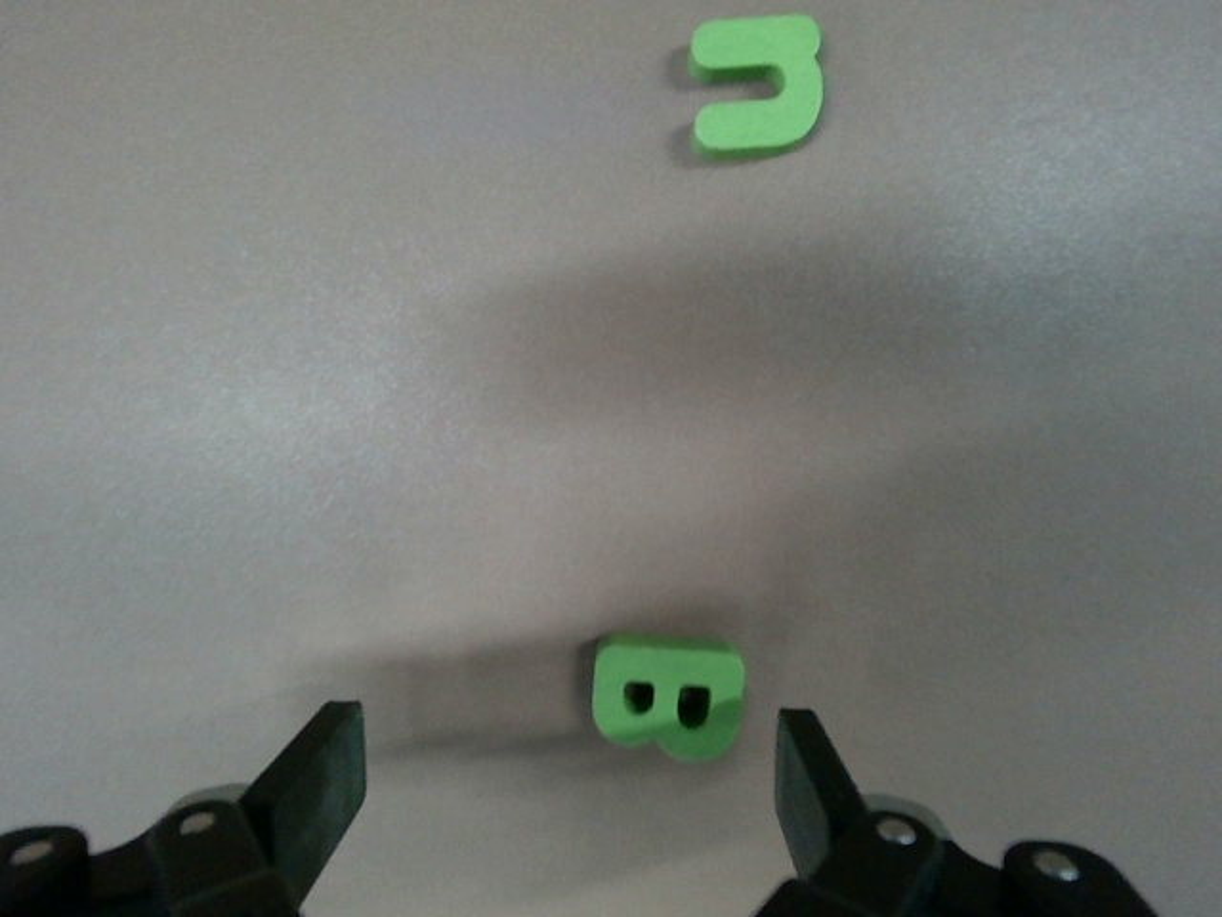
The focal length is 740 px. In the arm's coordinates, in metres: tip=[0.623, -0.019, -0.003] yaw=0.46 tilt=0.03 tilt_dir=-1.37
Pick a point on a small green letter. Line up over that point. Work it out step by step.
Small green letter: at (669, 692)
Spot straight below the gripper: (571, 738)
Error right in the picture ≈ 0.022 m
Error up in the picture ≈ 0.013 m
Picture right, in the arm's axes = (cos(yaw), sin(yaw)) = (cos(0.46), sin(0.46)) = (0.896, 0.444)
Picture up, in the arm's axes = (-sin(yaw), cos(yaw)) = (-0.444, 0.896)
Move = error right * picture right + error up * picture up = 0.022 * (0.896, 0.444) + 0.013 * (-0.444, 0.896) = (0.014, 0.021) m
Goal = tip + move = (0.623, -0.019) + (0.014, 0.021) = (0.637, 0.002) m
Length of the move = sqrt(0.014^2 + 0.021^2) = 0.025 m
Lined up before moving (within 0.02 m)? 0.025 >= 0.02, so no
